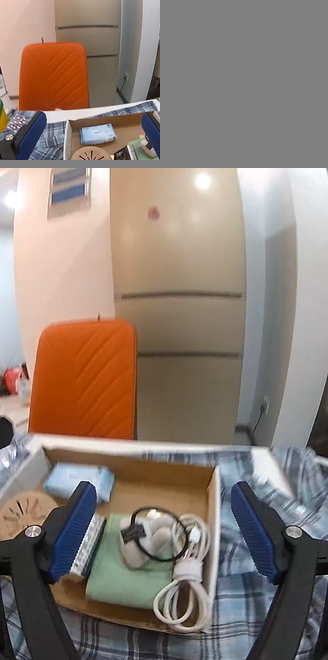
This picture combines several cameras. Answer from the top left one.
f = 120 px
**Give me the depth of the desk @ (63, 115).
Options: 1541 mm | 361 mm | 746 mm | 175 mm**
361 mm

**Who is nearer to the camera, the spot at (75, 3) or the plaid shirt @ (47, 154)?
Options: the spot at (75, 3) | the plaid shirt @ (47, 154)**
the plaid shirt @ (47, 154)

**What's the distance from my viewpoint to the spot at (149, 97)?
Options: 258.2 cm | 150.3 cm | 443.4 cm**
150.3 cm

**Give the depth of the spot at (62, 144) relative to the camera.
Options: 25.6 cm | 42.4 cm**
25.6 cm

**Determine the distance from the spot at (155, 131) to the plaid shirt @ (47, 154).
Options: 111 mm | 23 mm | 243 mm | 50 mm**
243 mm

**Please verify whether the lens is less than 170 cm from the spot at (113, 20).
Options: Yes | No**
Yes

